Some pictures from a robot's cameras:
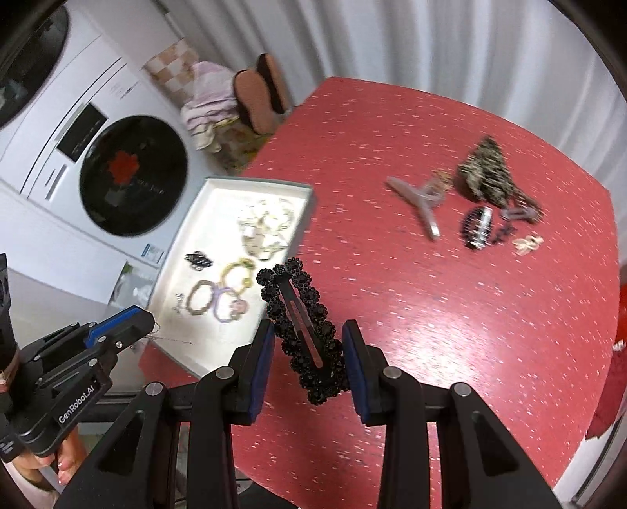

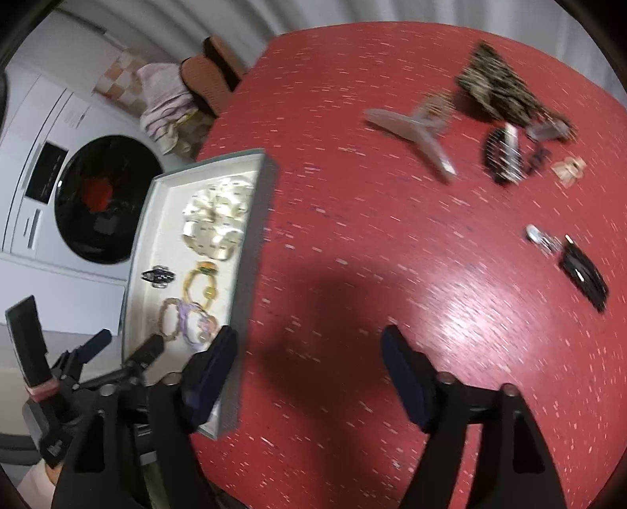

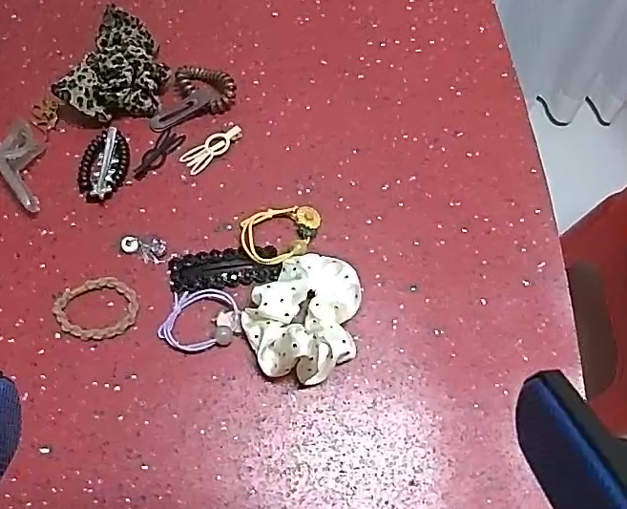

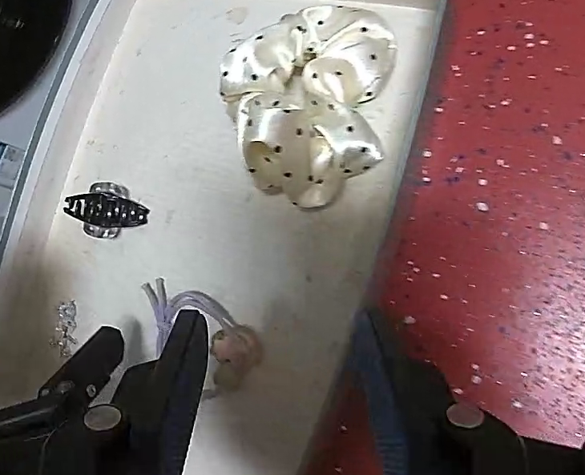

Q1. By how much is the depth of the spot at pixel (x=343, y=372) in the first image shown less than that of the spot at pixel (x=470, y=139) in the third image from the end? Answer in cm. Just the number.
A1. 6.5

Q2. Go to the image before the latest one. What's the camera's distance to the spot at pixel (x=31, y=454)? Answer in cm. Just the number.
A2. 35.5

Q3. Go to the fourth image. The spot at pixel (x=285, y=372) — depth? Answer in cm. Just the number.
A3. 20.8

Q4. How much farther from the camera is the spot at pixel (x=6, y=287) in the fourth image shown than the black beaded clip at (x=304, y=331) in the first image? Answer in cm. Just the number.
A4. 14.6

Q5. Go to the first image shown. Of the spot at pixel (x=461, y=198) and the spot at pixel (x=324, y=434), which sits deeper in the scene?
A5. spot at pixel (x=461, y=198)

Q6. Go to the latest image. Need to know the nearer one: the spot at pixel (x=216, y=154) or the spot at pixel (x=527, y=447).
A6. spot at pixel (x=527, y=447)

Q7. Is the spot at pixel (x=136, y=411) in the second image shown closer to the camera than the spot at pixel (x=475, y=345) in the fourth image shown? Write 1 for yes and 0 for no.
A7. 1

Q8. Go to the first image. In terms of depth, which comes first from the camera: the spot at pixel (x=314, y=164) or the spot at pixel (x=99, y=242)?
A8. spot at pixel (x=314, y=164)

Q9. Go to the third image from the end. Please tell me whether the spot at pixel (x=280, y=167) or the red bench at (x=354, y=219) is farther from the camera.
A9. spot at pixel (x=280, y=167)

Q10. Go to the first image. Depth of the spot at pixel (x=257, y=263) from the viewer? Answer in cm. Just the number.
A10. 32.7

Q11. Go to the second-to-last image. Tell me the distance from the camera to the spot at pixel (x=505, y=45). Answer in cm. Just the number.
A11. 54.0

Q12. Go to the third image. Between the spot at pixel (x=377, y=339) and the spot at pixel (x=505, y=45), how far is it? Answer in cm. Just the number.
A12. 33.1

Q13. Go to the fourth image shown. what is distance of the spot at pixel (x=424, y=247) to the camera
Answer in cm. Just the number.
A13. 19.7

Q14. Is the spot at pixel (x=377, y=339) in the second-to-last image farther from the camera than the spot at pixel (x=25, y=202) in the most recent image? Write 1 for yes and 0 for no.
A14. 1

